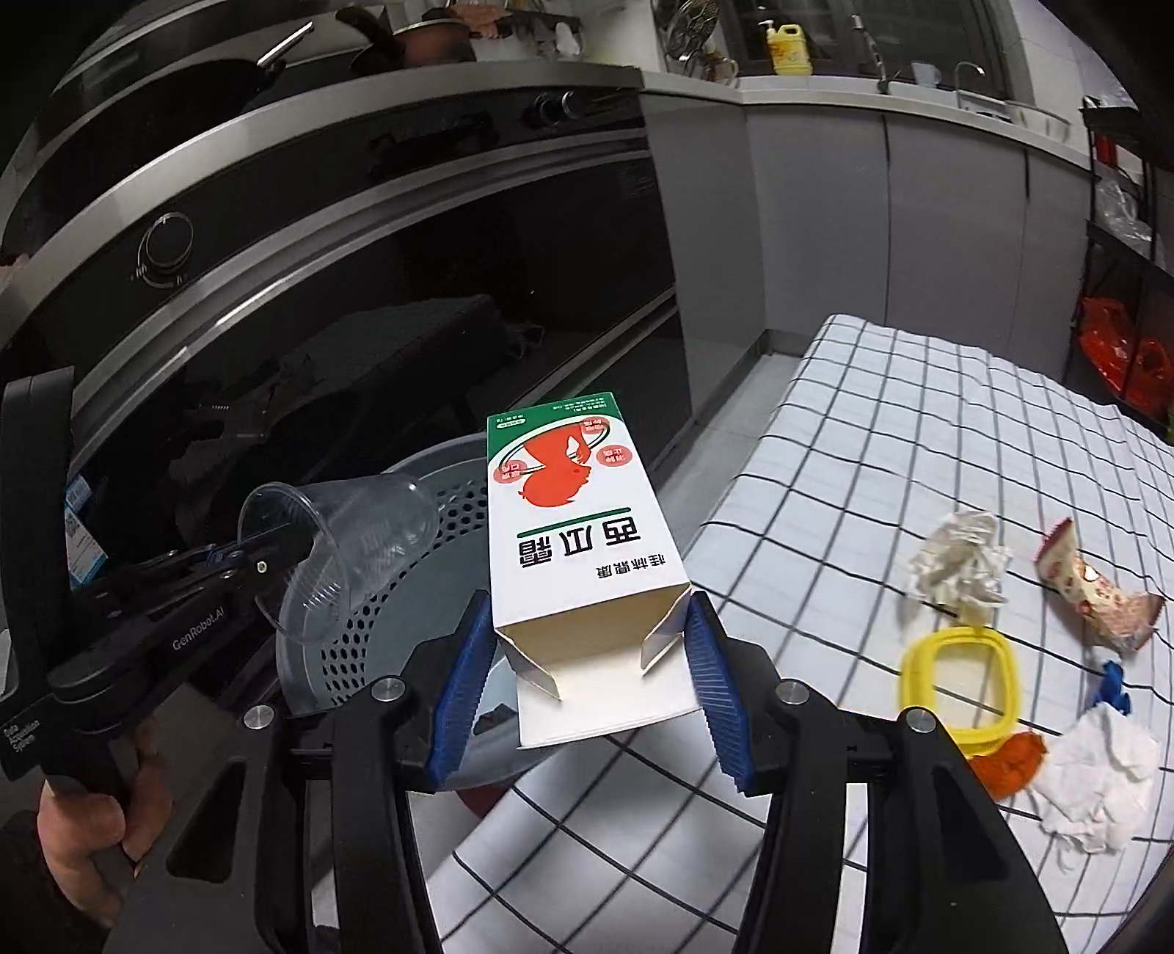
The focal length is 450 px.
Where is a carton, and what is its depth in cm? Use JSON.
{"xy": [588, 584], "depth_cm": 10.7}
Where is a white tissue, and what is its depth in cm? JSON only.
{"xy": [960, 568], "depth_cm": 16.5}
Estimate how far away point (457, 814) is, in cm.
43.8
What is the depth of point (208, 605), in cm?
9.5
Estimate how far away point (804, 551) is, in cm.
23.7
